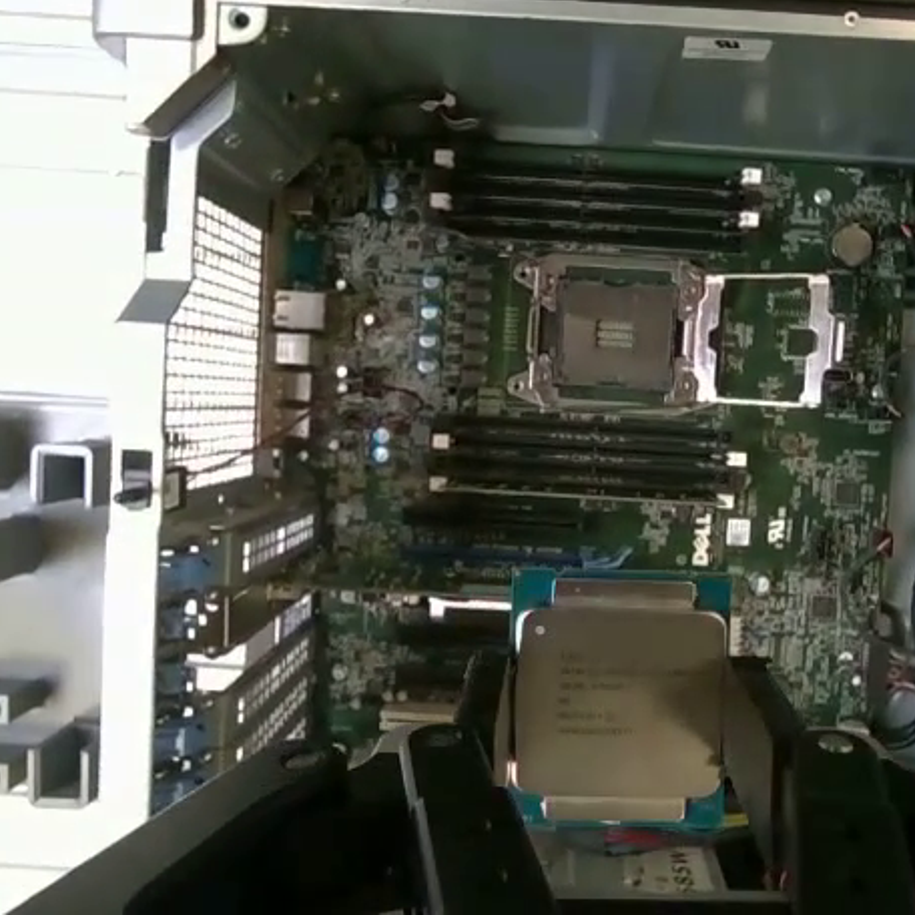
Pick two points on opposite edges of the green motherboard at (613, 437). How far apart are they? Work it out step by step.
True size ~ 28.8 cm
Endpoints: (316, 442), (890, 434)
Size in the image = sqrt((890 - 316)**2 + (442 - 434)**2) = 574 px
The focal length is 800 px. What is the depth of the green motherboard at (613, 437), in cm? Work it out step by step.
Depth = focal length * true size / size in the image = 800 * 28.8 / 574 = 40.1 cm
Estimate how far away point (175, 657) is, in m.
0.284
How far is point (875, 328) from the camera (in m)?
0.397
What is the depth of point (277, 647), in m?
0.350
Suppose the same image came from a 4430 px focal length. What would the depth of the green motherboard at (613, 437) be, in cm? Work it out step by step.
Depth = focal length * true size / size in the image = 4430 * 28.8 / 574 = 222.3 cm
